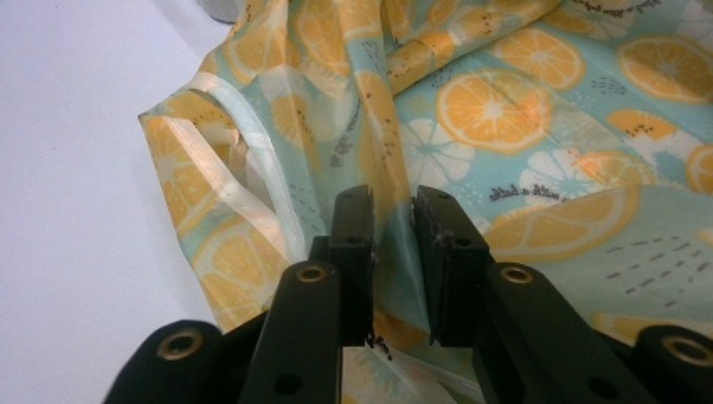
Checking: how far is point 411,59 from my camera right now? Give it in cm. 17.6 cm
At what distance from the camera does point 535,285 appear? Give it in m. 0.069 m
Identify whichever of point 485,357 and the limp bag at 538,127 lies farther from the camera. the limp bag at 538,127
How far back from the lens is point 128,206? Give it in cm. 15.5 cm
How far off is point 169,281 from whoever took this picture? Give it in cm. 13.8 cm
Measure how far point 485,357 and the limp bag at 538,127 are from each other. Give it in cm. 13.5 cm
